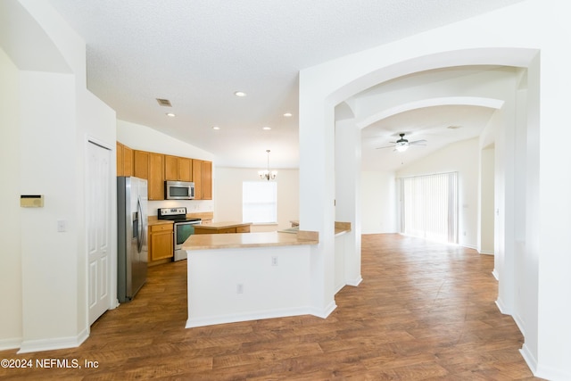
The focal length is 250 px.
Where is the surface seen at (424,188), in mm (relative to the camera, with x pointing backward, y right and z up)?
(-8516, 4709, 61)

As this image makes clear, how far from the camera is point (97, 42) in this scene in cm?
241

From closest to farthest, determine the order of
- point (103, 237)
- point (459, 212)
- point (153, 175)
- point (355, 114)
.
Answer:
1. point (103, 237)
2. point (355, 114)
3. point (153, 175)
4. point (459, 212)

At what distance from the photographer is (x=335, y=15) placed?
2053 millimetres

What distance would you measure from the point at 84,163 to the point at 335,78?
2731 millimetres

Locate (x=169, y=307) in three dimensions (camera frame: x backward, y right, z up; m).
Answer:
(-3.17, -1.46, -1.48)

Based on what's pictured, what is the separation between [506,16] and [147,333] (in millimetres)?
4297

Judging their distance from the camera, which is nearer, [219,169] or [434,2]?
[434,2]

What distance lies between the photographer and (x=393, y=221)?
9867mm

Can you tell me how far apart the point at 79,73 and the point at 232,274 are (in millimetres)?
2490

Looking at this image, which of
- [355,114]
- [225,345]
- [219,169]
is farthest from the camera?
[219,169]

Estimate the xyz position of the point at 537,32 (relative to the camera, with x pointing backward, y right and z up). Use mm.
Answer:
(-1934, 1943, 1217)

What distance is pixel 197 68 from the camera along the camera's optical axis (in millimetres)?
2857

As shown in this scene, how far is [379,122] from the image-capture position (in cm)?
530

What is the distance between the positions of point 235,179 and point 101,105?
594cm

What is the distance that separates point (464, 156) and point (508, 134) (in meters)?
4.52

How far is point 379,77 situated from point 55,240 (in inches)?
139

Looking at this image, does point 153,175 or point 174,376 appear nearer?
point 174,376

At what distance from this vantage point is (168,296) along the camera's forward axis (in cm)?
352

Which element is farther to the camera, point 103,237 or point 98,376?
point 103,237

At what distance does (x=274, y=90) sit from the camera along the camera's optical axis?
345 cm

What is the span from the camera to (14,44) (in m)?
2.00

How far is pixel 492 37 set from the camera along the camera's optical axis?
205cm
